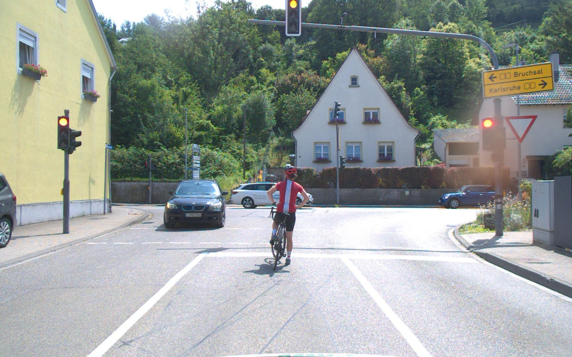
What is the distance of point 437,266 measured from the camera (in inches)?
336

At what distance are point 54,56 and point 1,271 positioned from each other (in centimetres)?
1036

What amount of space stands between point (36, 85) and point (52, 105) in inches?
42.9

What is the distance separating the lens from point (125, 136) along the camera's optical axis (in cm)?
4605

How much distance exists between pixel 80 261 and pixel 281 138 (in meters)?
56.1

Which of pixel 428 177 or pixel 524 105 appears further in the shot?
pixel 524 105

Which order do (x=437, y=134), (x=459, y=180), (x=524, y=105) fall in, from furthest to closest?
(x=437, y=134), (x=524, y=105), (x=459, y=180)

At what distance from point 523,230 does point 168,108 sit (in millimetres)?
33254

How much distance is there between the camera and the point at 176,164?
3695 centimetres

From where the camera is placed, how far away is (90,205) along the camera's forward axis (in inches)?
747

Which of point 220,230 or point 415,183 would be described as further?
point 415,183

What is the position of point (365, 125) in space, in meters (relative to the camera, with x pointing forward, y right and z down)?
(38.89, 6.01, -3.84)

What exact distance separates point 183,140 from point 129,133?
343 inches

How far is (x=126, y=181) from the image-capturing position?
35.5 meters

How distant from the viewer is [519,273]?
8168 millimetres

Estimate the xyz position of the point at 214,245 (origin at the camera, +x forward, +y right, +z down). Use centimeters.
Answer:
(1094, -173, 152)

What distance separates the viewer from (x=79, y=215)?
1810 cm

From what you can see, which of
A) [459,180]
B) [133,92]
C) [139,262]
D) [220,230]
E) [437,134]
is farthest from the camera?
[437,134]

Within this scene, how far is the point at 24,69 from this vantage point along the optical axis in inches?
590

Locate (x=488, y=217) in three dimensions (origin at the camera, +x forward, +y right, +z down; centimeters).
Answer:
(1507, 618, 124)

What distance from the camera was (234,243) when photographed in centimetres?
1130

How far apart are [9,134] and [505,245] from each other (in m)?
13.6

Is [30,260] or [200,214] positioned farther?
[200,214]
